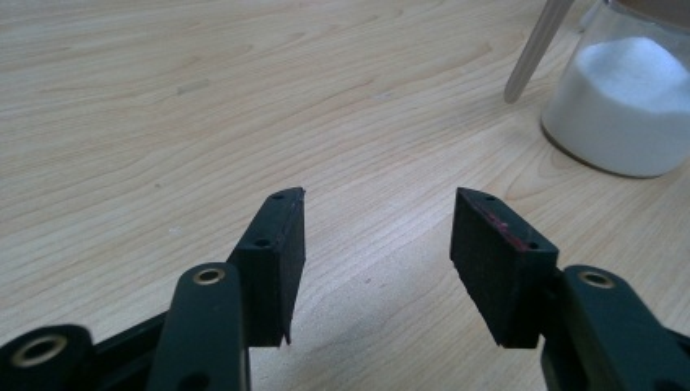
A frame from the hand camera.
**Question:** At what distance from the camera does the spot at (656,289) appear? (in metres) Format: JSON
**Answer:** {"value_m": 0.15}

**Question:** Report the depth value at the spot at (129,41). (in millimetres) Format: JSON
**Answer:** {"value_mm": 269}

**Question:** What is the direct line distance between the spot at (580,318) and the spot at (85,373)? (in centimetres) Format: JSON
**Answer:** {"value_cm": 8}

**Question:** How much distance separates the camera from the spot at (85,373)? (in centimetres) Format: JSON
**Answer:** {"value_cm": 5}

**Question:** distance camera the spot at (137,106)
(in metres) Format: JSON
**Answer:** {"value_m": 0.21}

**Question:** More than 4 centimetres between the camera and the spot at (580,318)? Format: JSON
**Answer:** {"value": true}

